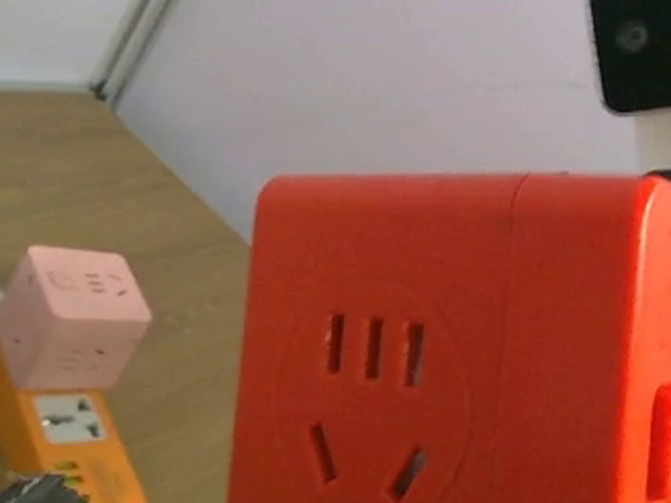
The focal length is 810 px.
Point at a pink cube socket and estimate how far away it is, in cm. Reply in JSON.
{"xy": [70, 322], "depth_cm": 43.2}
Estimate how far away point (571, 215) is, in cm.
8.6
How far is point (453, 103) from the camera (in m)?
0.76
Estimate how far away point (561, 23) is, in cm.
70.9
